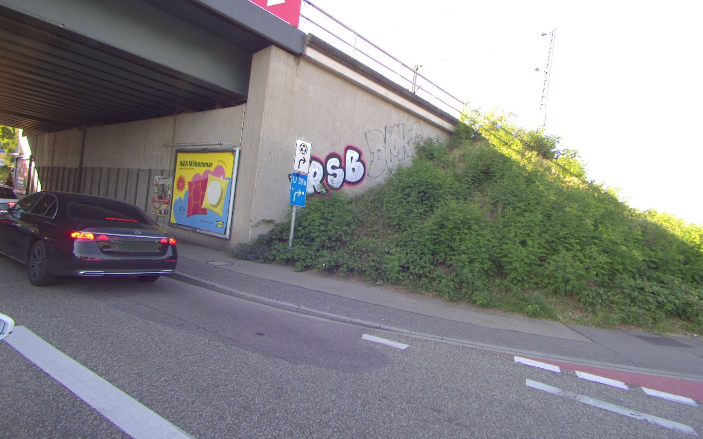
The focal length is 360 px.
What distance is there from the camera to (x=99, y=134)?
18.3m

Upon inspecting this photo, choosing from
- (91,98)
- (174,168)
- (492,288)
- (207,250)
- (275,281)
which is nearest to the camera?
(275,281)

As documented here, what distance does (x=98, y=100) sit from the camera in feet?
49.0

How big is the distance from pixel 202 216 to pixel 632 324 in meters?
12.0

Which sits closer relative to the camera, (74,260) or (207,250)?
(74,260)

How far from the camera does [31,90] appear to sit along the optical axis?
14600 millimetres

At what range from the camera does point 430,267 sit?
8.58 meters

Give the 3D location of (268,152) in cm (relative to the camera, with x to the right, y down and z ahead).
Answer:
(-254, -222, 1079)

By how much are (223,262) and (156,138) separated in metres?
8.28

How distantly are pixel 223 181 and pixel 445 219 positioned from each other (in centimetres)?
690

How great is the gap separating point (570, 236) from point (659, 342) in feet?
9.77

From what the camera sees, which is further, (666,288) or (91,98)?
(91,98)

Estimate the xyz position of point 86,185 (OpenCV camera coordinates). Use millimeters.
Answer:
(-14031, -2221, 19029)

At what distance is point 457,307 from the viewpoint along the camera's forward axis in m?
7.58

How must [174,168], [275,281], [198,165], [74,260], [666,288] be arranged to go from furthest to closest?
[174,168]
[198,165]
[666,288]
[275,281]
[74,260]

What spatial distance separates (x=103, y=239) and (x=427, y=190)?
27.5 feet

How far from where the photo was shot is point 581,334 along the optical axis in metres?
6.75

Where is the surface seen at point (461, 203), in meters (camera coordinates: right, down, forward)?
(3.34, -0.76, 11.15)

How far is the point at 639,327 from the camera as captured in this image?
7.67 m

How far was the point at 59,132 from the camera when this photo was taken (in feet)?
83.8

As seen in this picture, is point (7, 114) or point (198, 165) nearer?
point (198, 165)

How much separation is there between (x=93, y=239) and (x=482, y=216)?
832 centimetres

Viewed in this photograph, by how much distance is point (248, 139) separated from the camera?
1093cm
